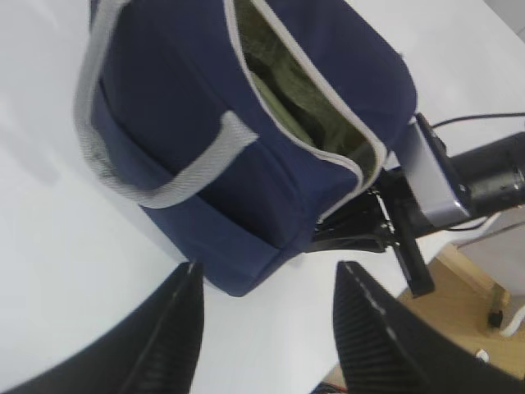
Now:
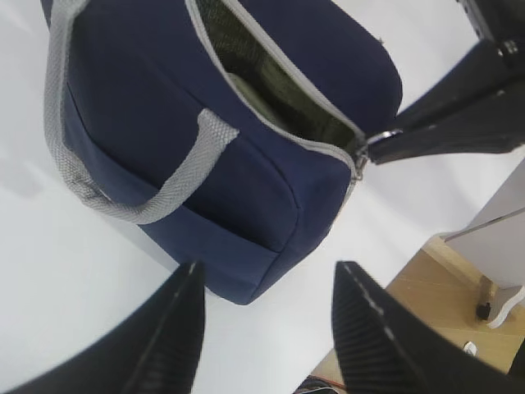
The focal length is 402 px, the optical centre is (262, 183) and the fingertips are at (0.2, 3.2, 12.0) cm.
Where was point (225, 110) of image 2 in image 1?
[247, 114]
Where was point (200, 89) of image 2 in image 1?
[227, 91]
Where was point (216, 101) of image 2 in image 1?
[240, 104]
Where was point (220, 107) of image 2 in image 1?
[243, 111]
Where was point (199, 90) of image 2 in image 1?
[226, 92]
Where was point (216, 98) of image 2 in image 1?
[241, 102]
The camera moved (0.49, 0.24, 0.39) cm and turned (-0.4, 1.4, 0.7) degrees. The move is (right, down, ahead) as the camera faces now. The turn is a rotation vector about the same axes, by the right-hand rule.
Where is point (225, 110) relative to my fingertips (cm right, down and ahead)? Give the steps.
Same point in image 1: (247, 114)
Lens distortion: small
With the camera's turn undone = (247, 114) rotated by (0.4, -1.4, -0.7) degrees = (236, 111)
Disparity in x = 236 - 225 = 11 px
Pixels from centre = 236 - 262 = -26 px
Depth = (focal length * move right - pixels from centre * move ahead) / disparity = (402 * 0.49 - (-26) * 0.39) / 11 = (196.98 - (-10.14)) / 11 = 207.12 / 11 = 18.8 cm
Right of the camera = (x - centre x) * depth / focal length = (225 - 262) * 18.8 / 402 = -1.7 cm
Down from the camera = (y - centre y) * depth / focal length = (110 - 183) * 18.8 / 402 = -3.4 cm
From the fingertips = (right, down, depth) - fingertips = (-1.7, -3.4, 18.8) - (0.2, 3.2, 12.0) = (-1.9, -6.6, 6.8) cm
Between the fingers? no
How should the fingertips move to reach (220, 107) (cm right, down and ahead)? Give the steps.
Same point in image 1: (243, 111)
Lens distortion: small
With the camera's turn undone = (243, 111) rotated by (0.4, -1.4, -0.7) degrees = (232, 108)
Disparity in x = 232 - 220 = 12 px
Pixels from centre = 232 - 262 = -30 px
Depth = (focal length * move right - pixels from centre * move ahead) / disparity = (402 * 0.49 - (-30) * 0.39) / 12 = (196.98 - (-11.7)) / 12 = 208.68 / 12 = 17.4 cm
Right of the camera = (x - centre x) * depth / focal length = (220 - 262) * 17.4 / 402 = -1.8 cm
Down from the camera = (y - centre y) * depth / focal length = (107 - 183) * 17.4 / 402 = -3.3 cm
From the fingertips = (right, down, depth) - fingertips = (-1.8, -3.3, 17.4) - (0.2, 3.2, 12.0) = (-2.0, -6.5, 5.4) cm
Between the fingers? no
